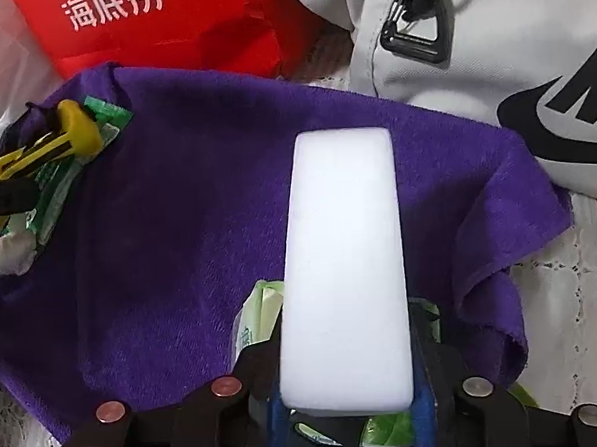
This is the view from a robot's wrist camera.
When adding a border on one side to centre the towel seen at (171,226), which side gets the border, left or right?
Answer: left
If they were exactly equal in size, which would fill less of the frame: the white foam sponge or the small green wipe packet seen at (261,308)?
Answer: the small green wipe packet
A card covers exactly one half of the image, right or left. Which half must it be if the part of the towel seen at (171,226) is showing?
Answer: right
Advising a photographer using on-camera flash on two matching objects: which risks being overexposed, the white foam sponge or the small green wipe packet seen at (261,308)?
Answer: the white foam sponge
